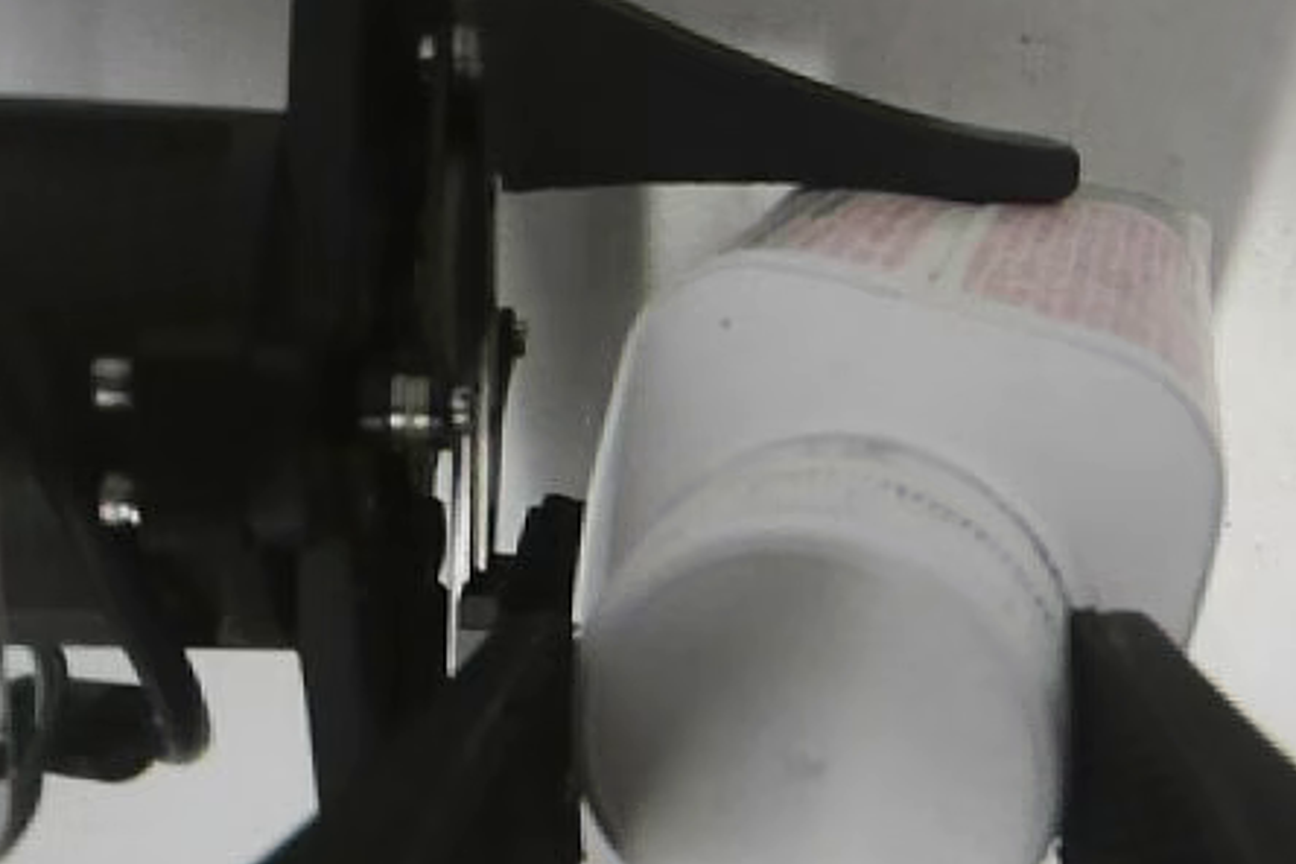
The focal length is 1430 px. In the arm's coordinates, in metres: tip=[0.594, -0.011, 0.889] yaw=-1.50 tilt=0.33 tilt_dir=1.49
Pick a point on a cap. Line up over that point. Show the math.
Cap: at (812, 737)
Going straight down, the gripper lands at: (827, 722)
Error right in the picture ≈ 0.002 m
Error up in the picture ≈ 0.005 m
Picture right, in the arm's axes = (cos(yaw), sin(yaw)) = (cos(-1.50), sin(-1.50)) = (0.071, -0.997)
Picture up, in the arm's axes = (-sin(yaw), cos(yaw)) = (0.997, 0.071)
Move = error right · picture right + error up · picture up = 0.002 · (0.071, -0.997) + 0.005 · (0.997, 0.071) = (0.005, -0.002) m
Goal = tip + move = (0.594, -0.011) + (0.005, -0.002) = (0.599, -0.013) m
Distance to move = √(0.005² + (-0.002)²) = 0.005 m
Lined up before the move (within 0.02 m)? 0.005 < 0.02, so yes
